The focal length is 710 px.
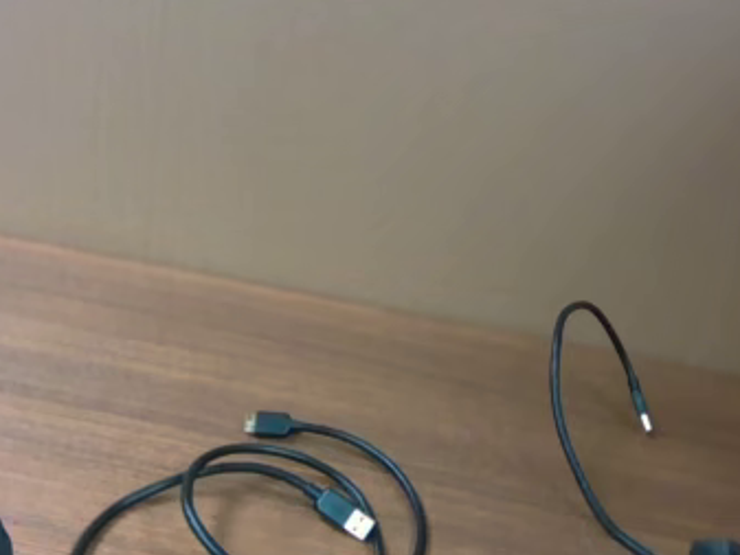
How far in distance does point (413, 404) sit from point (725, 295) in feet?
1.028

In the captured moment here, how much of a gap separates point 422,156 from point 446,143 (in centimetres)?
2.2

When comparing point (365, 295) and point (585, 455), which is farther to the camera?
point (365, 295)

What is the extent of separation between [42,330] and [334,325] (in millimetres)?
221

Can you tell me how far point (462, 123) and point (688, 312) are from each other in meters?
0.261

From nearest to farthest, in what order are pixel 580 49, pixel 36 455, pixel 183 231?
1. pixel 36 455
2. pixel 580 49
3. pixel 183 231

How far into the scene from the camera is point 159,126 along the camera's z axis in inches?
23.52

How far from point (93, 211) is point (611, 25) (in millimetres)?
454

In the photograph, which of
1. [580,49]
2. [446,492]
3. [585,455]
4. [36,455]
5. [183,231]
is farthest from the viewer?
[183,231]

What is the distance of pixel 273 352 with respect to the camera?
1.734 ft

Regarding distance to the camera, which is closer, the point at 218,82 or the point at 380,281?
the point at 218,82

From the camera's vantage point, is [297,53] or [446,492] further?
[297,53]

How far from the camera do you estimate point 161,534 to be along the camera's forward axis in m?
0.341

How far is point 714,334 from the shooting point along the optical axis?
24.98 inches

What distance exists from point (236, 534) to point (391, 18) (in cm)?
39.4

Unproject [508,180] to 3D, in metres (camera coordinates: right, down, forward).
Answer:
(0.114, -0.079, 0.595)

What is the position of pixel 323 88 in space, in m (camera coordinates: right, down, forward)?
(-0.037, -0.151, 0.577)

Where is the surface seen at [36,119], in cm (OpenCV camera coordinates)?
(-28.3, -13.3, 60.2)

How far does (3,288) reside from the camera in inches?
21.39

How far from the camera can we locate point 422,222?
61.4cm

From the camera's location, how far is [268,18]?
56.0 centimetres

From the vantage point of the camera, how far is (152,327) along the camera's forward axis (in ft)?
1.729

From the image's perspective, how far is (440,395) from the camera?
0.511 meters
